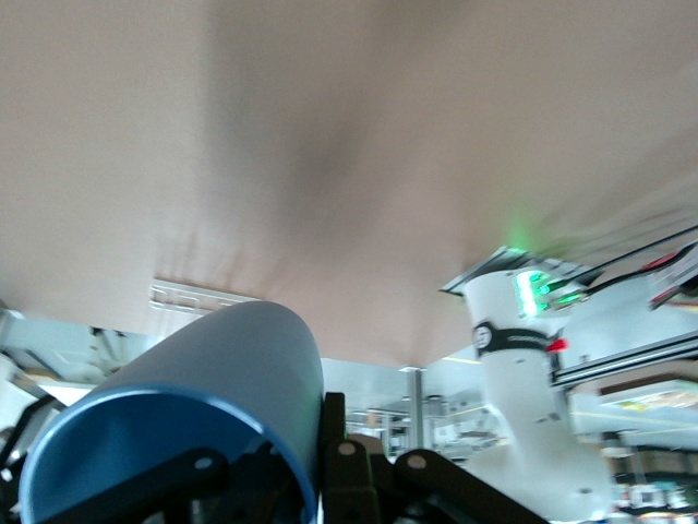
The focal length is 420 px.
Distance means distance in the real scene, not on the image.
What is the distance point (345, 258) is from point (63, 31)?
49.3 cm

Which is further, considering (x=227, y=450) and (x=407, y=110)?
(x=407, y=110)

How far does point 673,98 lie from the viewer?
0.428m

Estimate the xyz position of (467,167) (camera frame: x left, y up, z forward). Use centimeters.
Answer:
(-14.6, 12.2, 53.4)

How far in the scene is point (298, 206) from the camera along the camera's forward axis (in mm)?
624

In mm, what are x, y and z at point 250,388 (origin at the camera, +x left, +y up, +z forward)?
(26, -31, 106)

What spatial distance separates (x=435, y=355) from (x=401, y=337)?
198 millimetres

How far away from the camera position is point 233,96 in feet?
1.470

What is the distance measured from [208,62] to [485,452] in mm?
710

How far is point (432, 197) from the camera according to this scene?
1.935ft

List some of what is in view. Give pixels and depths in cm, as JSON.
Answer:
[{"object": "cup", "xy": [187, 415], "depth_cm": 15.8}]

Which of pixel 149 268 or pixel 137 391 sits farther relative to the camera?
pixel 149 268

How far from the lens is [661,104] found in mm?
434

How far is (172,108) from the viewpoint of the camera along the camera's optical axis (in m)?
0.465

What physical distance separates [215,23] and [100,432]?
370mm

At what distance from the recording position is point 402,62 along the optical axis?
0.405 meters

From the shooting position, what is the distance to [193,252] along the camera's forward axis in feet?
2.495

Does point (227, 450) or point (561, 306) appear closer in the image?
point (227, 450)
